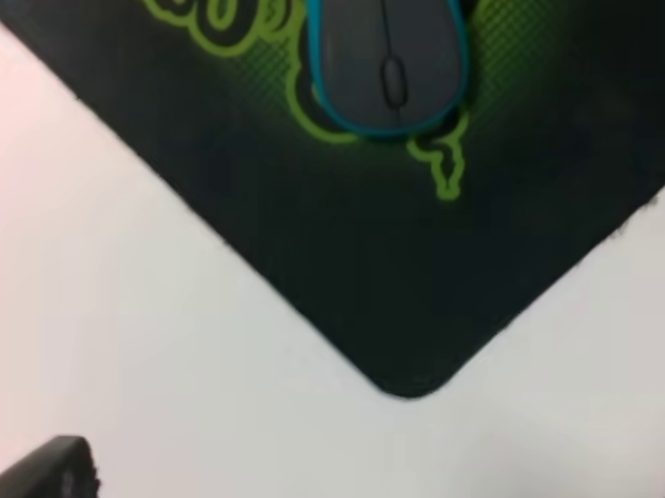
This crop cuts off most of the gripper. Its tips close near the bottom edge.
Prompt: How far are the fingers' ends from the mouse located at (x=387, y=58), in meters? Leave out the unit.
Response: 0.182

